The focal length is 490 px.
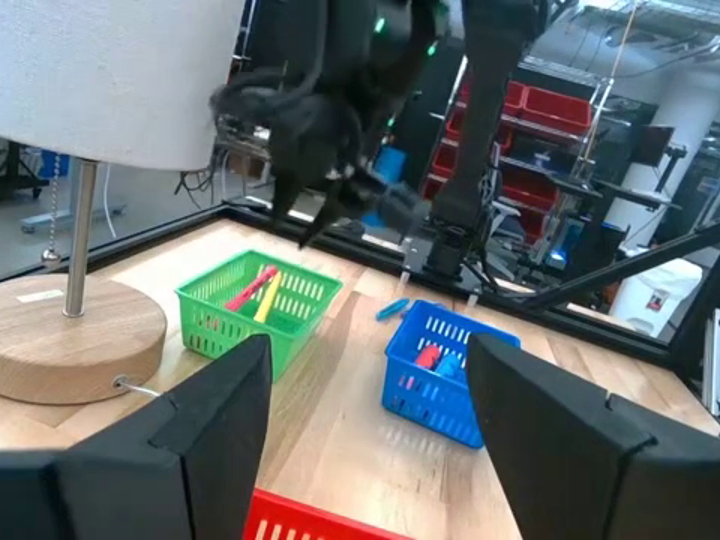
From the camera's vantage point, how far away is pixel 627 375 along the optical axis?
67.5 cm

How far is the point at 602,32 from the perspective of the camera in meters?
4.300

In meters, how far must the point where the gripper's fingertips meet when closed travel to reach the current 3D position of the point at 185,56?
0.242

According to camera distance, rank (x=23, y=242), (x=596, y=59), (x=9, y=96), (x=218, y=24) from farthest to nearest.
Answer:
(x=596, y=59) > (x=23, y=242) > (x=218, y=24) > (x=9, y=96)

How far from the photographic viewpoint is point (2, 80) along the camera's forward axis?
0.814 feet

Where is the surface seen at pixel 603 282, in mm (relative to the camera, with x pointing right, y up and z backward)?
(350, -18, -721)

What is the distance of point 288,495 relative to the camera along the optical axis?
30.6 cm

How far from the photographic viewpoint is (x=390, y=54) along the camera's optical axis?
0.322 meters

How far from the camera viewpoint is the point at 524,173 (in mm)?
4043

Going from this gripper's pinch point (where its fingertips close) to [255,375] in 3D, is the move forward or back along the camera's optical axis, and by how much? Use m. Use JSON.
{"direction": "back", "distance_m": 0.023}

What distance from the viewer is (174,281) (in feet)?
1.735

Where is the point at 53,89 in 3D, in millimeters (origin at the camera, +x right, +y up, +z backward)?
(-166, 98, -251)

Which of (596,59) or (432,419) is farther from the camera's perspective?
(596,59)

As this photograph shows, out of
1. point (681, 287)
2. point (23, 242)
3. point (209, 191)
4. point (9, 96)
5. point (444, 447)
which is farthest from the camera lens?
point (681, 287)

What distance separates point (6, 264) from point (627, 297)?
12.861 ft

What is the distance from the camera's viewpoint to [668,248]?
0.700 m

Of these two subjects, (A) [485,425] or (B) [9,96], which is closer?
(A) [485,425]

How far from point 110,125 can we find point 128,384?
18.2 cm

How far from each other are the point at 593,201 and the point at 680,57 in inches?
61.99

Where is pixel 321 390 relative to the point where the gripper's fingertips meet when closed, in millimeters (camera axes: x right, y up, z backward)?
(-37, -86, -315)

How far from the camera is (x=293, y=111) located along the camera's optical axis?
1.086ft

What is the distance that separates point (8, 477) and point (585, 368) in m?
0.712

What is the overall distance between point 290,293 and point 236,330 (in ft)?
0.456

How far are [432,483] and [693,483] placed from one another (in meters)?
0.334

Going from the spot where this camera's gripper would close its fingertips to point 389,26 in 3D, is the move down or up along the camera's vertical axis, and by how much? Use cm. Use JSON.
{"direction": "up", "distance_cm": 17.0}

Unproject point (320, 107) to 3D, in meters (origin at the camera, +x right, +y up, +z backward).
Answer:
(-0.028, 0.112, -0.334)

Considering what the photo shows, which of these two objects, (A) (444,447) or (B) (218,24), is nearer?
(B) (218,24)
